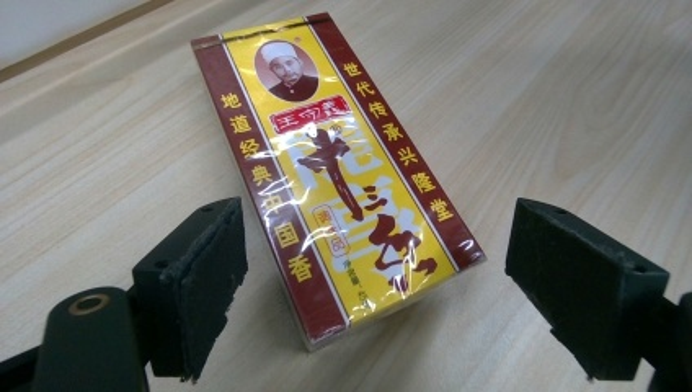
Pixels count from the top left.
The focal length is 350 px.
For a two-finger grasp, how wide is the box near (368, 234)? Approximately 5.7 cm.
